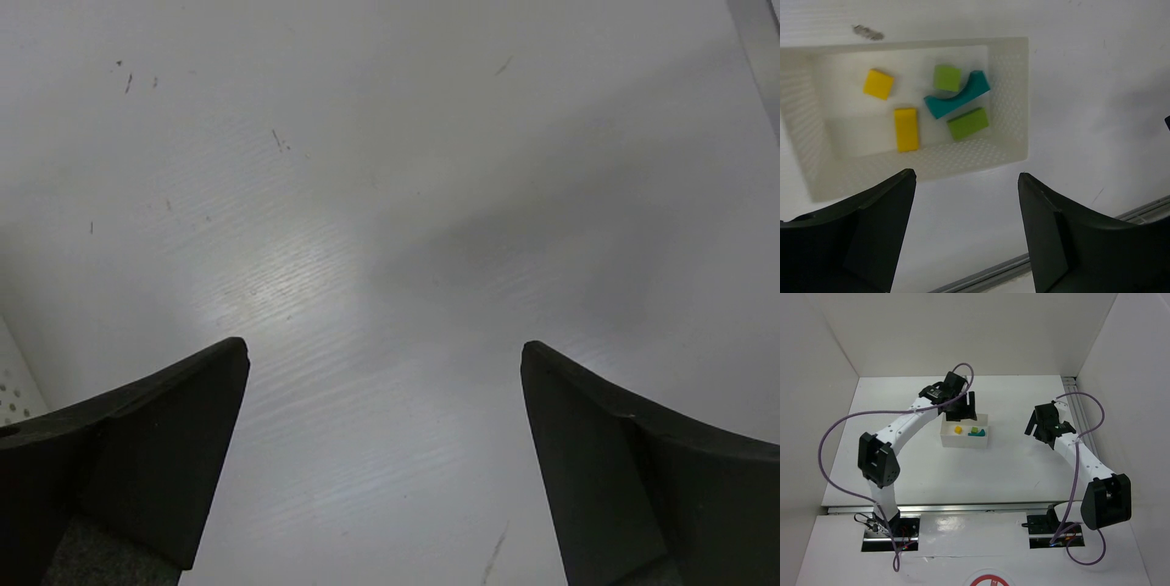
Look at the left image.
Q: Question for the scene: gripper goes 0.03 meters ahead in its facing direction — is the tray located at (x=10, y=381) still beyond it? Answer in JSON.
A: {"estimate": true}
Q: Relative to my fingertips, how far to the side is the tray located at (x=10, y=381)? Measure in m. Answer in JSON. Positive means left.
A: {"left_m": 0.219}
